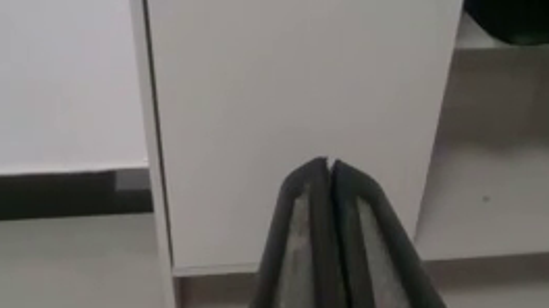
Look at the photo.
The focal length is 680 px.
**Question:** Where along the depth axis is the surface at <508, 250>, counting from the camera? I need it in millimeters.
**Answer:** 682 mm.

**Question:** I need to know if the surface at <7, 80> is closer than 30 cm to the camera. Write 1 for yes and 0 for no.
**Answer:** 0

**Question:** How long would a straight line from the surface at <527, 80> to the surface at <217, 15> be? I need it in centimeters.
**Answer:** 53.0 cm.

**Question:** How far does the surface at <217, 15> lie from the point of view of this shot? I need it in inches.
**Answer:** 18.9 in.

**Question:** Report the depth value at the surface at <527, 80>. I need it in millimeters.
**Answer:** 869 mm.

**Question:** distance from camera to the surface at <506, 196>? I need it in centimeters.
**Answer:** 74.6 cm.

